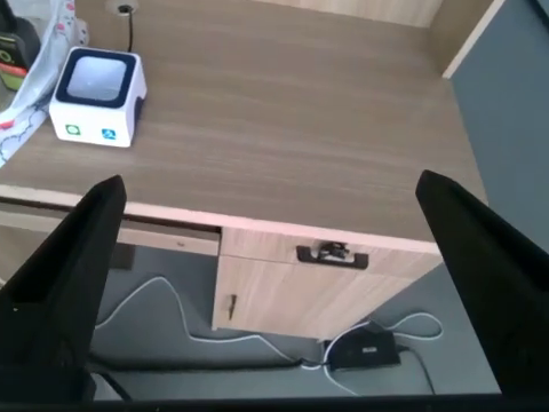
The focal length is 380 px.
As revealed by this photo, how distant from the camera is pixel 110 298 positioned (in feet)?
3.248

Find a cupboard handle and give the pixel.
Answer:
(332, 254)

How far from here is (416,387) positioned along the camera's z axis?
3.658ft

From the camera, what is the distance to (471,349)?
1.179 m

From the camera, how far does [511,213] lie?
4.890 feet

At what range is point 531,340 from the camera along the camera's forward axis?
8.2 centimetres
